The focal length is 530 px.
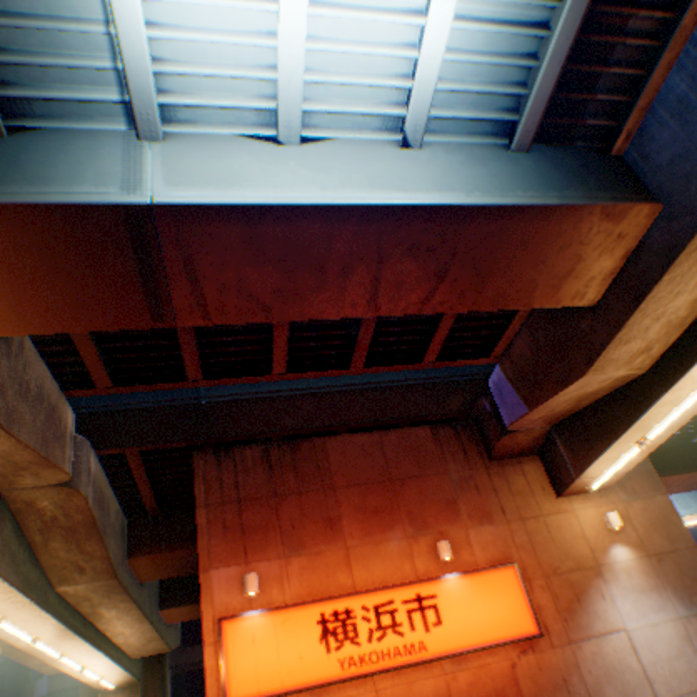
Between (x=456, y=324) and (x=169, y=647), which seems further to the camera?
(x=169, y=647)

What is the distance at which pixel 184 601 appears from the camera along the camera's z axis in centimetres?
1868

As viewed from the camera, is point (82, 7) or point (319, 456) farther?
point (319, 456)

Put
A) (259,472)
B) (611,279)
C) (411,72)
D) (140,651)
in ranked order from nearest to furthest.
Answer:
(411,72) → (611,279) → (259,472) → (140,651)

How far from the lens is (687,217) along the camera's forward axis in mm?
7642

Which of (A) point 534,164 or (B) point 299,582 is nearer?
(A) point 534,164

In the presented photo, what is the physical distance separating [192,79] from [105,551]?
10.4 meters

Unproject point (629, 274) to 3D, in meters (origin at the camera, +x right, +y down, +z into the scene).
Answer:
(4.61, -1.16, 8.74)

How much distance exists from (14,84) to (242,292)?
3.45m

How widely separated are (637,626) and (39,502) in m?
13.5

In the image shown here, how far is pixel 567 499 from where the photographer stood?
43.6 ft

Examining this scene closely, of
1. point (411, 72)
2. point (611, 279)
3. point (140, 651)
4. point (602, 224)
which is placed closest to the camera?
point (411, 72)

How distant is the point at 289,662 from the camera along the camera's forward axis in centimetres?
988

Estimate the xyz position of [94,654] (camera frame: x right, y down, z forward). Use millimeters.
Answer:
(-7937, 9601, 15914)

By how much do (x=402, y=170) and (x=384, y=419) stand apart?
7894mm

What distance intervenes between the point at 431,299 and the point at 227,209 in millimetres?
3505

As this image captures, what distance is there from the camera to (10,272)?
693cm

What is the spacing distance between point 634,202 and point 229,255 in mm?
5946

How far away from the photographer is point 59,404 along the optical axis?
34.2ft

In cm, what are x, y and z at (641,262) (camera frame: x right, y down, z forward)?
(465, -131, 849)

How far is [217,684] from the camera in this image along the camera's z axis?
967 cm

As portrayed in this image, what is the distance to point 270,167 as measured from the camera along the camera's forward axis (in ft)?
24.2

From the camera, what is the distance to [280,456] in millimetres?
13133
